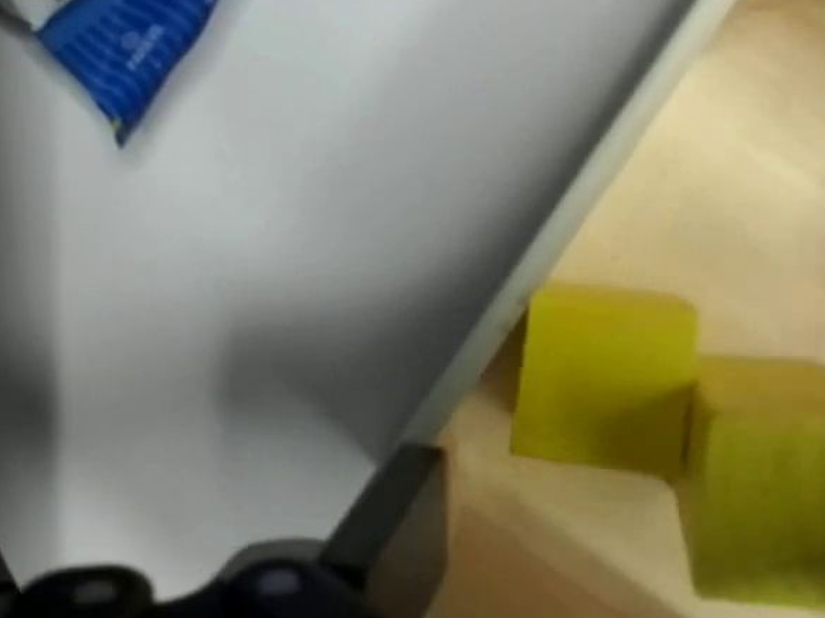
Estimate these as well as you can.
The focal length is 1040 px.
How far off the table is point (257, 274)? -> around 0.0 cm
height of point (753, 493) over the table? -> around 6.5 cm
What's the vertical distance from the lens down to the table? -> around 21.2 cm
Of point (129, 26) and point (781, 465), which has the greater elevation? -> point (781, 465)
